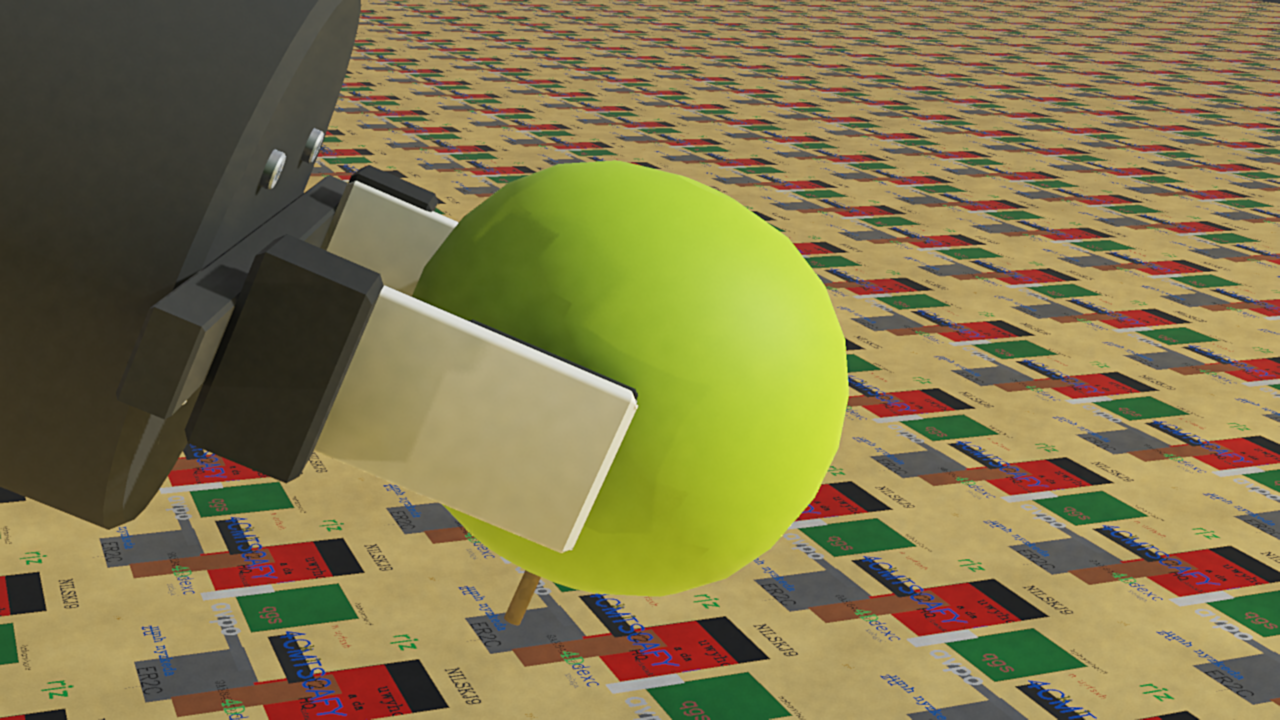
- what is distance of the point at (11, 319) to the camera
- It's roughly 199 millimeters from the lens.
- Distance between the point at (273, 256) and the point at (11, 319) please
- ~34 millimeters
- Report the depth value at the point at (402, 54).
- Looks like 3366 millimeters.
